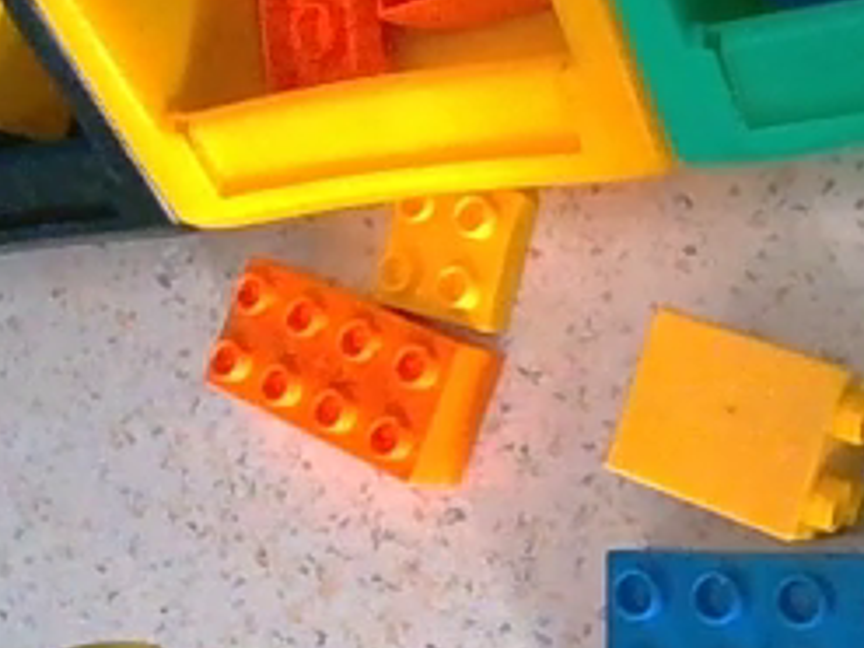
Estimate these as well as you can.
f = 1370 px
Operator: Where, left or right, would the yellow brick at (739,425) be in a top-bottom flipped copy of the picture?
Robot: right
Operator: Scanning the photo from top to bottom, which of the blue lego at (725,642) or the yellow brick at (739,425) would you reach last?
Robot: the blue lego
